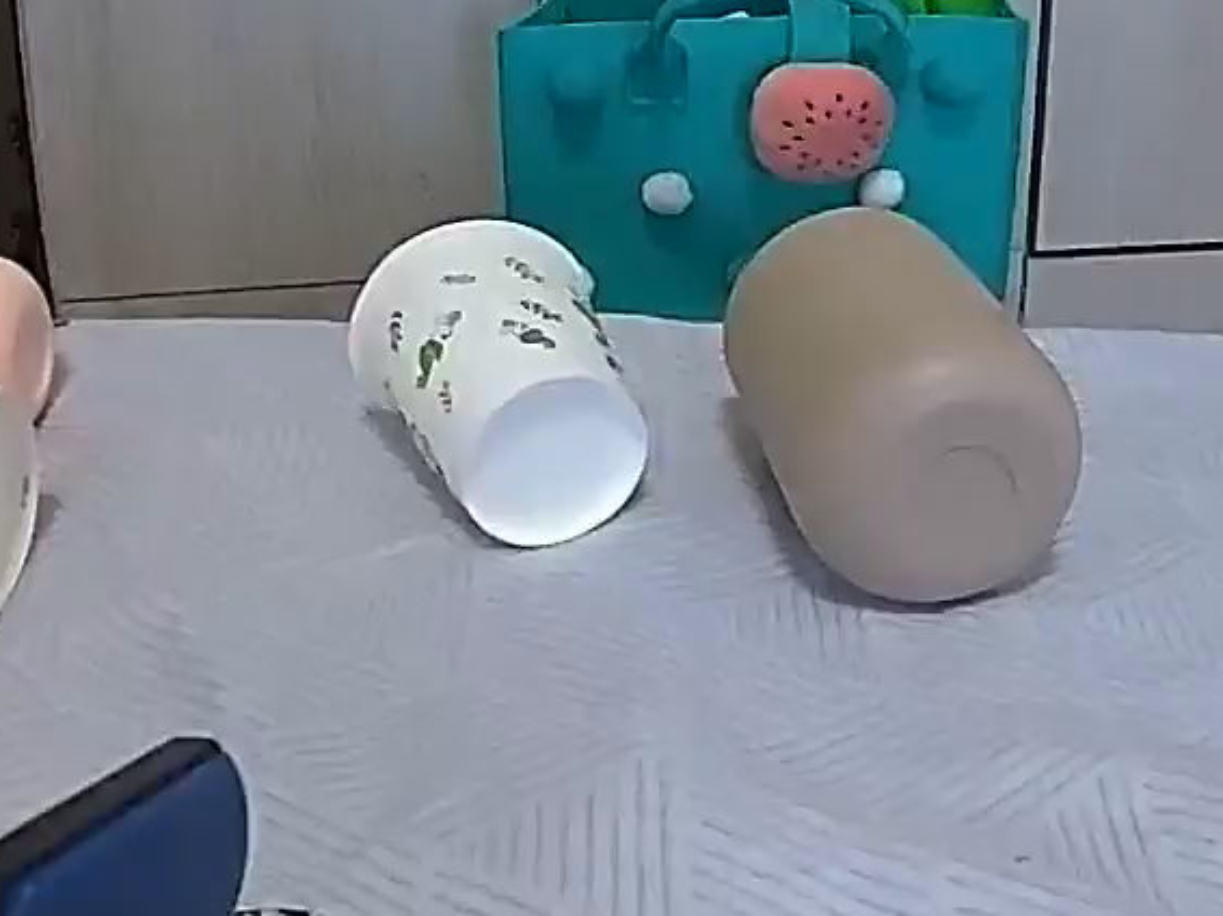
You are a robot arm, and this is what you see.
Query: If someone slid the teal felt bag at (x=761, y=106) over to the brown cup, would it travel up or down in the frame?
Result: down
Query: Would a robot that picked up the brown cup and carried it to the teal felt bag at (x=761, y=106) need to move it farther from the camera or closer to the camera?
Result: farther
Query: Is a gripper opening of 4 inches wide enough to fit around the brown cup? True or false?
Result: True.
